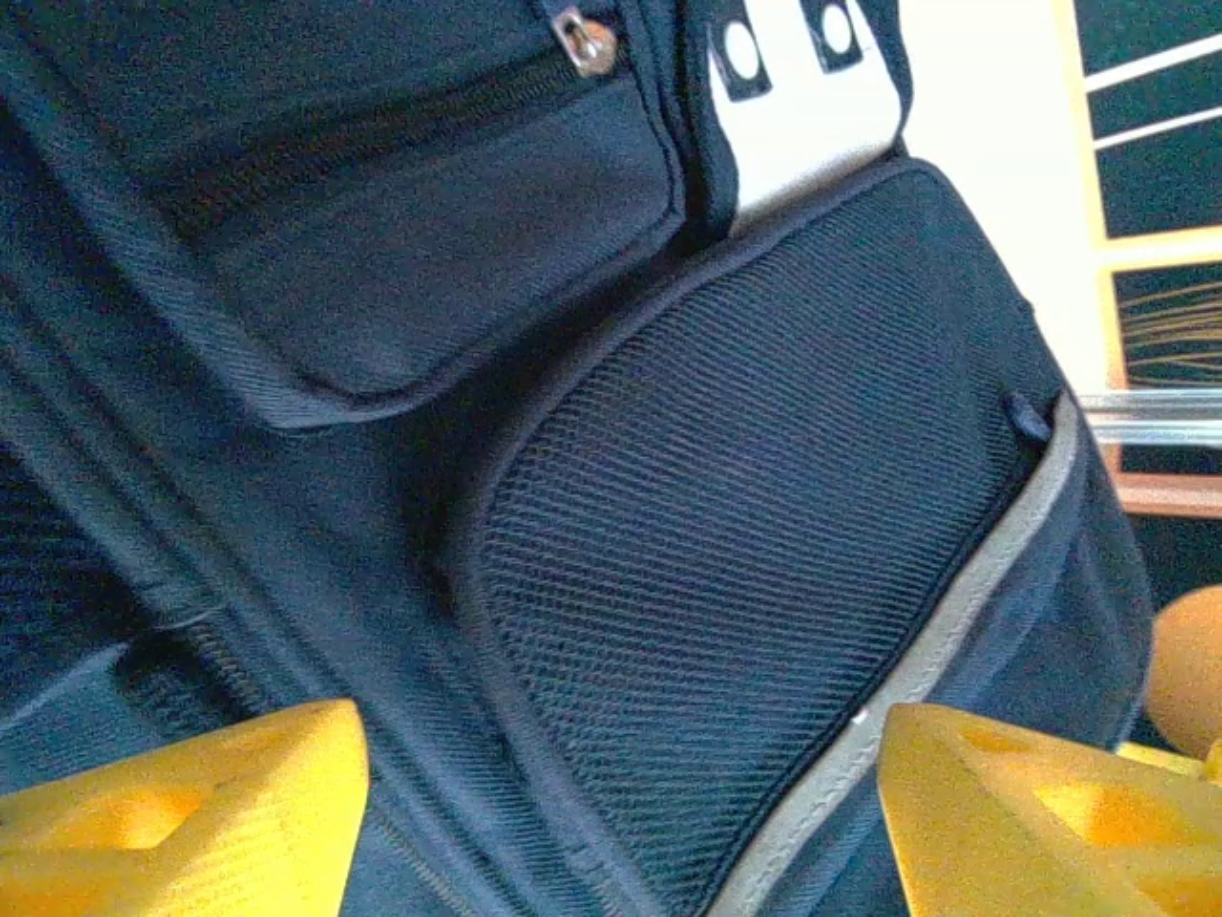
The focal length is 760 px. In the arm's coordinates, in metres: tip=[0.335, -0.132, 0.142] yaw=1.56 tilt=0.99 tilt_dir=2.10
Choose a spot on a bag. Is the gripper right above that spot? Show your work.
Bag: pixel (440, 392)
Where the gripper would land: (364, 663)
Gap right in the picture ≈ 0.015 m
Gap up in the picture ≈ 0.046 m
Picture right, in the arm's axes = (cos(yaw), sin(yaw)) = (cos(1.56), sin(1.56)) = (0.011, 1.000)
Picture up, in the arm's axes = (-sin(yaw), cos(yaw)) = (-1.000, 0.011)
Move = gap right · picture right + gap up · picture up = 0.015 · (0.011, 1.000) + 0.046 · (-1.000, 0.011) = (-0.046, 0.016) m
Target = tip + move = (0.335, -0.132) + (-0.046, 0.016) = (0.289, -0.116) m
Distance to move = √((-0.046)² + 0.016²) = 0.049 m
Lined up (within 0.02 m)? 0.049 ≥ 0.02, so no
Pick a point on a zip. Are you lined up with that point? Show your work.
Zip: pixel (214, 191)
Where the gripper would land: (364, 663)
Gap right in the picture ≈ -0.026 m
Gap up in the picture ≈ 0.072 m
Picture right, in the arm's axes = (cos(yaw), sin(yaw)) = (cos(1.56), sin(1.56)) = (0.011, 1.000)
Picture up, in the arm's axes = (-sin(yaw), cos(yaw)) = (-1.000, 0.011)
Move = gap right · picture right + gap up · picture up = -0.026 · (0.011, 1.000) + 0.072 · (-1.000, 0.011) = (-0.072, -0.025) m
Target = tip + move = (0.335, -0.132) + (-0.072, -0.025) = (0.263, -0.157) m
Distance to move = √((-0.072)² + (-0.025)²) = 0.076 m
Lined up (within 0.02 m)? 0.076 ≥ 0.02, so no
